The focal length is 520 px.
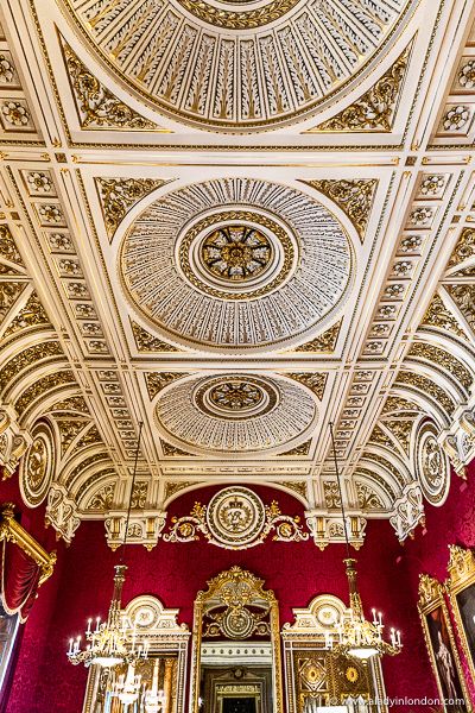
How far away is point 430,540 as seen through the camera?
8891mm

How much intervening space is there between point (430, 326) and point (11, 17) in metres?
6.00

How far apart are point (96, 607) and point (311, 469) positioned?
4.88 meters

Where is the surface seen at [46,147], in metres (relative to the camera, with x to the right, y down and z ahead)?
(-1.89, -2.07, 5.11)

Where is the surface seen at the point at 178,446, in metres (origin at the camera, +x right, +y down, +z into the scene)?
(-1.14, 1.74, 10.02)

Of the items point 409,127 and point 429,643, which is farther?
point 429,643

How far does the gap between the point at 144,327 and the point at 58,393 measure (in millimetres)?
2273

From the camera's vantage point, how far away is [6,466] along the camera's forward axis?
7508 mm

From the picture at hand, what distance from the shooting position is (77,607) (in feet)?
31.4

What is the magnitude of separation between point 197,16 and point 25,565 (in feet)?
25.5

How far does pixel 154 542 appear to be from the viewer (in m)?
10.1

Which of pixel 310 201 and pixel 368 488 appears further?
pixel 368 488

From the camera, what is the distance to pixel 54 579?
31.3 feet

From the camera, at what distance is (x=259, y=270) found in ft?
22.6

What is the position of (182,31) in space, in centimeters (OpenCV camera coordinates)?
(-51, -300, 476)

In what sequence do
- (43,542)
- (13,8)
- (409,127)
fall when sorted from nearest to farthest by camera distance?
(13,8) → (409,127) → (43,542)

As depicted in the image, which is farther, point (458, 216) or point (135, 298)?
point (135, 298)

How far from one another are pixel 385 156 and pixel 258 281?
2.35 metres

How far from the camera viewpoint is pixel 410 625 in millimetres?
9406

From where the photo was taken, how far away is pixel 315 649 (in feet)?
30.1

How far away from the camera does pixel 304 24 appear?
4.73m

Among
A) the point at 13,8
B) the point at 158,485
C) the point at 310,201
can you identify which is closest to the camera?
the point at 13,8

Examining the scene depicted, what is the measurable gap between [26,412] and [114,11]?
5729 millimetres
